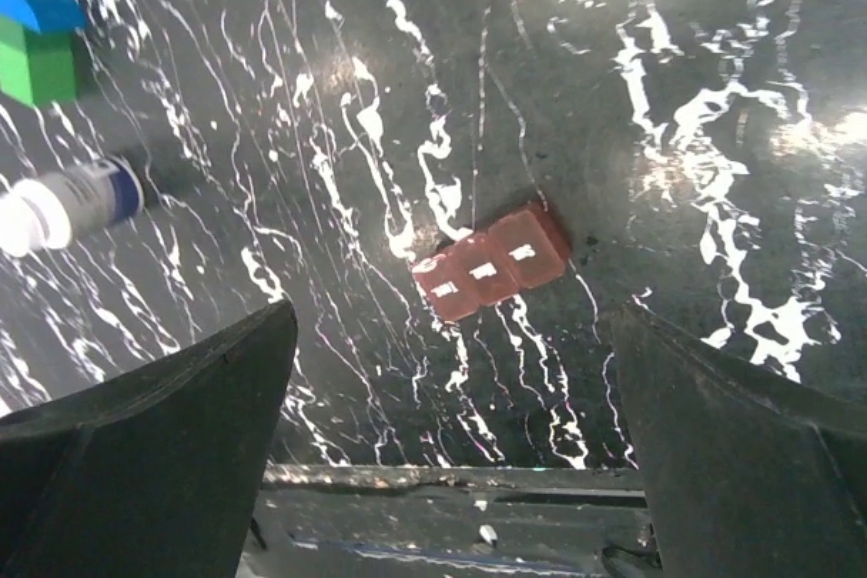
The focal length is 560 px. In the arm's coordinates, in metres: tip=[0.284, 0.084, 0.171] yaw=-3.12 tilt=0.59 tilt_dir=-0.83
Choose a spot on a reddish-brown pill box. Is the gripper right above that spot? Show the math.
Reddish-brown pill box: at (531, 236)
Where the gripper would land: (581, 158)
Error right in the image ≈ -0.018 m
Error up in the image ≈ -0.038 m
Image right, in the arm's axes = (cos(yaw), sin(yaw)) = (cos(-3.12), sin(-3.12)) = (-1.000, -0.022)
Image up, in the arm's axes = (-sin(yaw), cos(yaw)) = (0.022, -1.000)
Move = error right × image right + error up × image up = -0.018 × (-1.000, -0.022) + (-0.038) × (0.022, -1.000) = (0.017, 0.038) m
Goal = tip + move = (0.284, 0.084) + (0.017, 0.038) = (0.301, 0.122) m
Distance to move = √(0.017² + 0.038²) = 0.042 m
Lined up (within 0.02 m)? 0.042 ≥ 0.02, so no
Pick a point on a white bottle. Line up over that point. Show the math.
White bottle: at (49, 210)
Where the gripper would land: (581, 158)
Error right in the image ≈ -0.333 m
Error up in the image ≈ -0.056 m
Image right, in the arm's axes = (cos(yaw), sin(yaw)) = (cos(-3.12), sin(-3.12)) = (-1.000, -0.022)
Image up, in the arm's axes = (-sin(yaw), cos(yaw)) = (0.022, -1.000)
Move = error right × image right + error up × image up = -0.333 × (-1.000, -0.022) + (-0.056) × (0.022, -1.000) = (0.332, 0.063) m
Goal = tip + move = (0.284, 0.084) + (0.332, 0.063) = (0.616, 0.147) m
Distance to move = √(0.332² + 0.063²) = 0.338 m
Already lined up (within 0.02 m)? 0.338 ≥ 0.02, so no
